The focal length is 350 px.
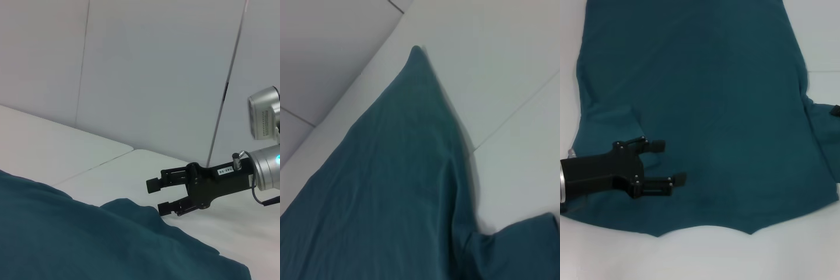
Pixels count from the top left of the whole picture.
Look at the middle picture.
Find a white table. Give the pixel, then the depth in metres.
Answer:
(540, 116), 0.300 metres

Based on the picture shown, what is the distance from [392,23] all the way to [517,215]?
27.53 inches

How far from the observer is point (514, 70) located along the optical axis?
1.205 ft

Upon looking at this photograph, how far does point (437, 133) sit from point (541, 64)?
14.3cm

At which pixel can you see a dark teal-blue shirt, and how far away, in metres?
(394,193), 0.435 metres

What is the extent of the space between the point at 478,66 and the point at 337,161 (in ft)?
1.160

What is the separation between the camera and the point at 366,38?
0.872 m

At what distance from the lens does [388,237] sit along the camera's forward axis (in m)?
0.395

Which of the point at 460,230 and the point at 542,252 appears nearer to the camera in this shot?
the point at 542,252

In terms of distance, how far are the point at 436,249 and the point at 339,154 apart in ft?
1.371

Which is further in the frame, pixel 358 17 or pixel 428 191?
pixel 358 17

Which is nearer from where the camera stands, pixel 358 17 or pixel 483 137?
pixel 483 137

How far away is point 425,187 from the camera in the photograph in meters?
0.384

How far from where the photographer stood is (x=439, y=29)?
617 millimetres

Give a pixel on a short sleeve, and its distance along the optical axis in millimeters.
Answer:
(523, 248), 238 millimeters

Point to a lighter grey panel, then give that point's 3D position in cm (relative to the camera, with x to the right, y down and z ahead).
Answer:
[301,53], at (-28.3, -21.0, 87.5)

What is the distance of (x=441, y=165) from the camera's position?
378mm

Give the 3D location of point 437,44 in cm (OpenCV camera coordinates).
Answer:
(2.9, -15.8, 58.7)

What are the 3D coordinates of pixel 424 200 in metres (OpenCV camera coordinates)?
(0.005, 0.064, 0.371)

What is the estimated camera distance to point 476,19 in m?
0.511

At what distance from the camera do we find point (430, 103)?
475 mm
